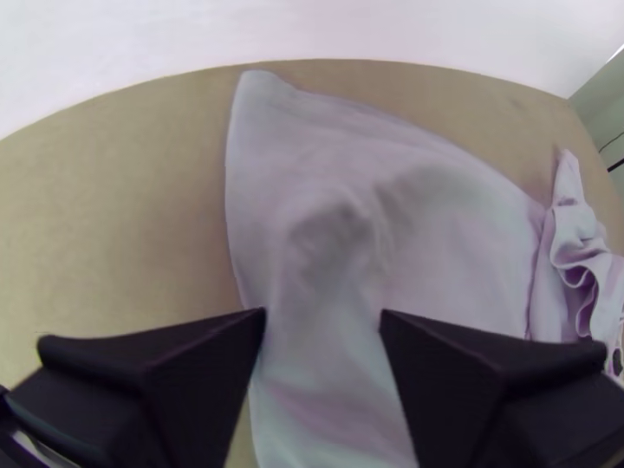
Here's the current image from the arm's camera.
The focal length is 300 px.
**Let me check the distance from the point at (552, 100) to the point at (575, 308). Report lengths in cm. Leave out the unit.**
39.1

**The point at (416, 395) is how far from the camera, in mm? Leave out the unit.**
74

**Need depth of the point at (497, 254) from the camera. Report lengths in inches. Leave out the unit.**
6.3

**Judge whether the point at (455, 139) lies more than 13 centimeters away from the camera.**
Yes.

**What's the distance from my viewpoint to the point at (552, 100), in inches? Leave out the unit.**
13.3

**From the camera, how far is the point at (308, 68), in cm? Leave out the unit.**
18.1

